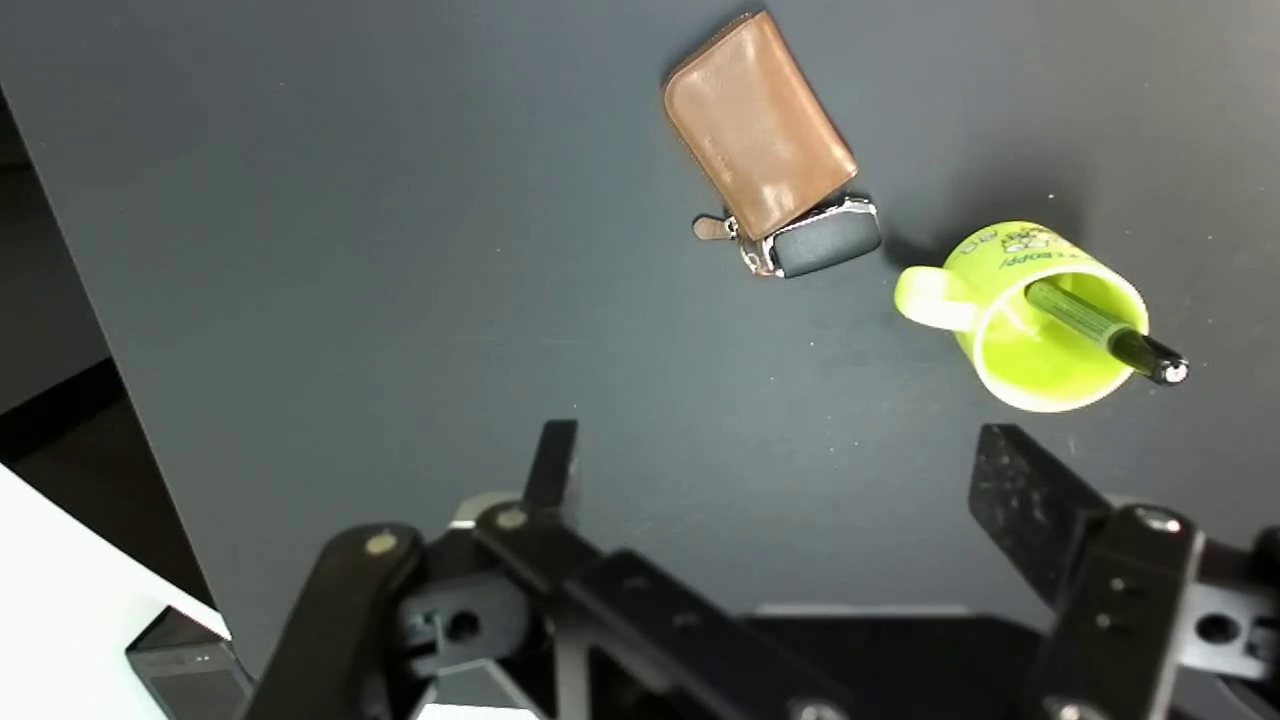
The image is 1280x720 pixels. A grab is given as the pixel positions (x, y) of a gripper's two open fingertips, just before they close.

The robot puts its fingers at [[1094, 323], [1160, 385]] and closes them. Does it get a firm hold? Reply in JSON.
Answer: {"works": true}

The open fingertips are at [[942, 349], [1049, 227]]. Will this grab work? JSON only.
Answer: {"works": true}

